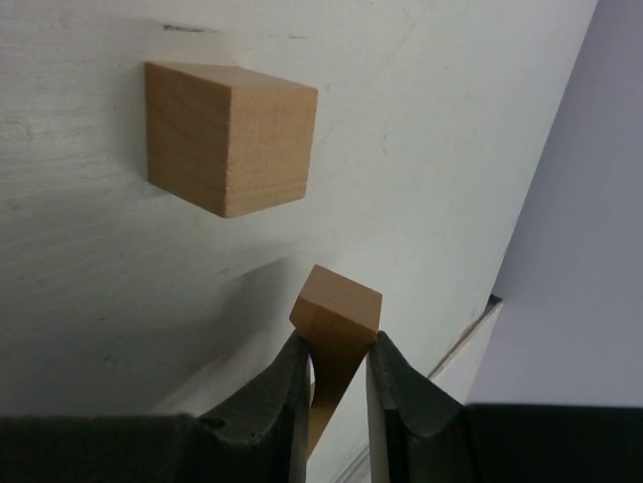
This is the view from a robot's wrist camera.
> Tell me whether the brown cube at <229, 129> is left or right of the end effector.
Left, as far as I can tell.
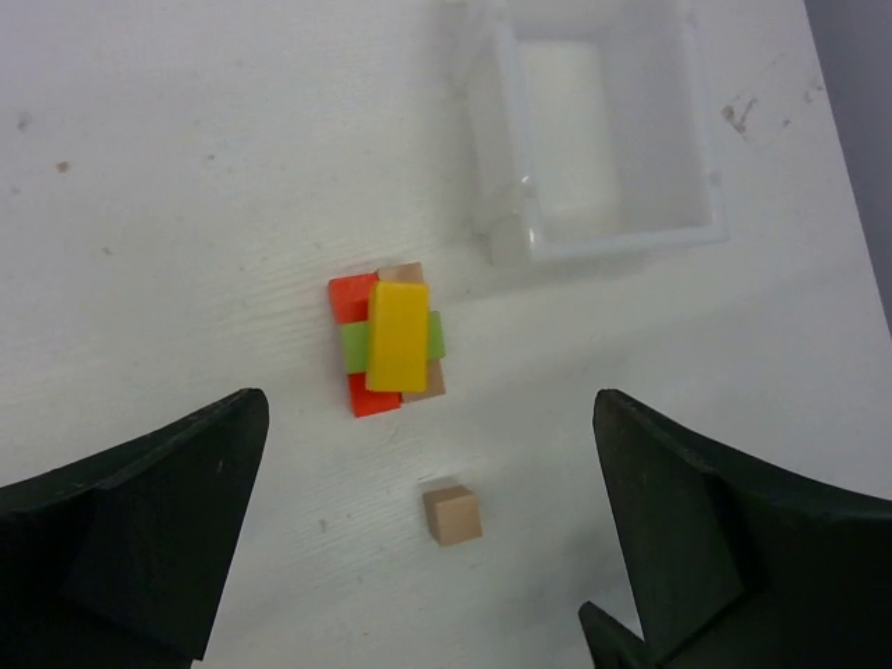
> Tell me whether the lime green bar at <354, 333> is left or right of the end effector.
Left, as far as I can tell.
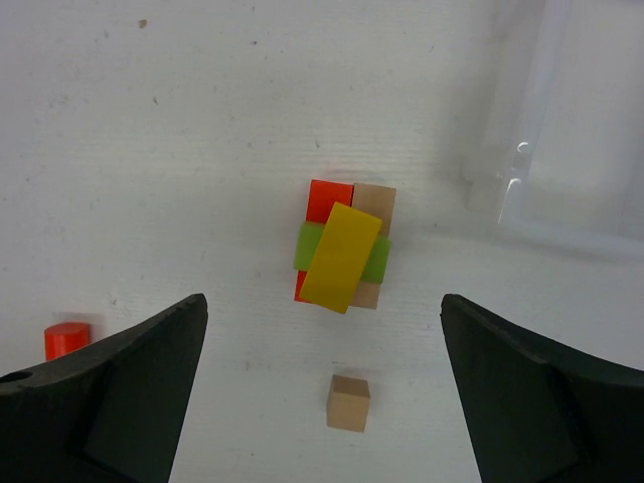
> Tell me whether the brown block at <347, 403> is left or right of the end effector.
Right, as far as I can tell.
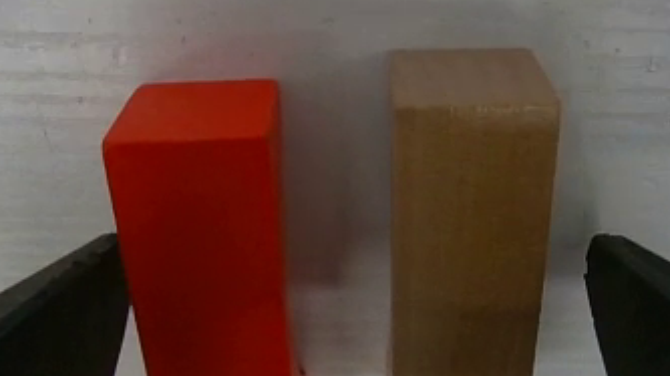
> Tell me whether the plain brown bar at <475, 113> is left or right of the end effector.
Right, as far as I can tell.
